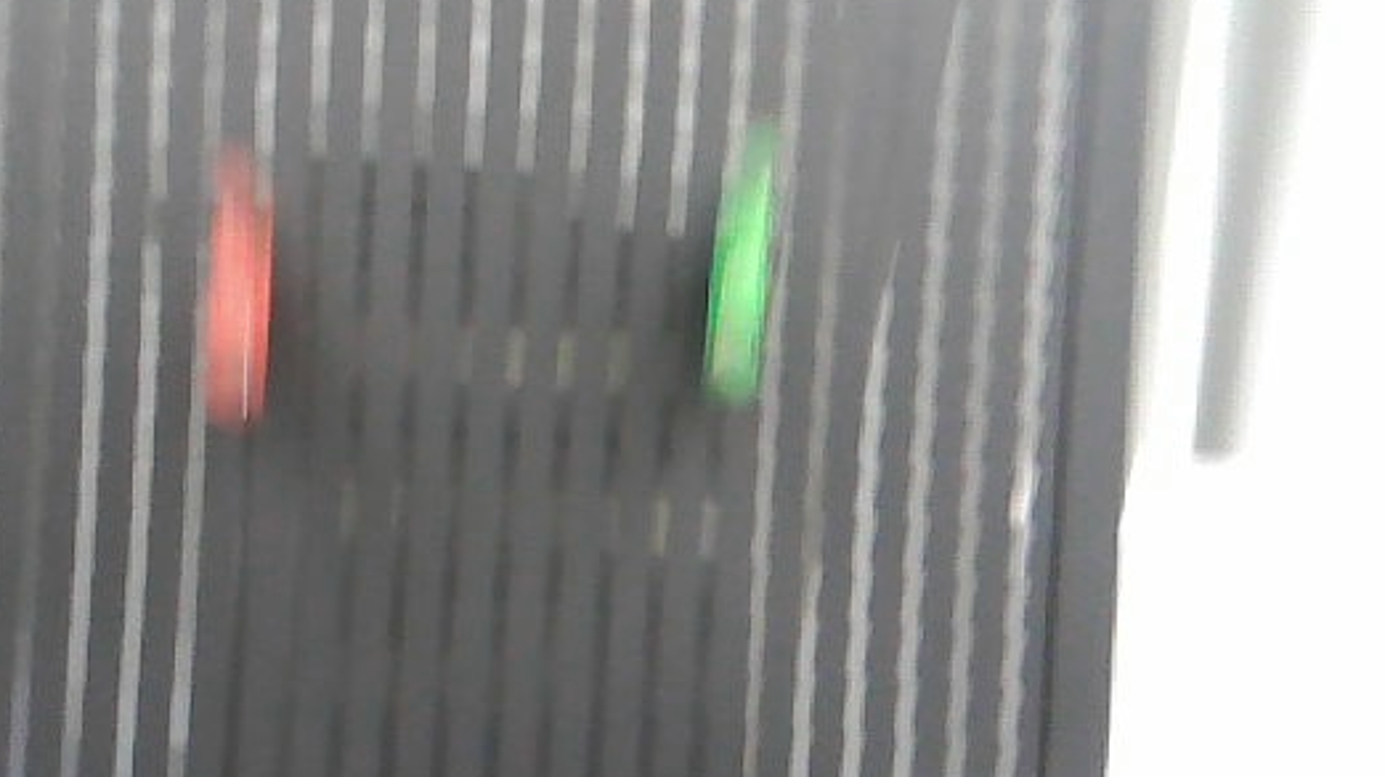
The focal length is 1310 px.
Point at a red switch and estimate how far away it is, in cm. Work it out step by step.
Position in the image: (237, 287)
Edges: (232, 426), (245, 153)
Span in the image = sqrt((245 - 232)^2 + (426 - 153)^2) = 273 px
Actual span ≈ 8.5 cm
Depth = focal length * actual span / span in the image = 1310 * 8.5 / 273 = 40.8 cm
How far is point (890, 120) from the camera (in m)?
0.417
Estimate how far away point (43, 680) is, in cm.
40.6
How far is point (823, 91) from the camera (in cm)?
41.6
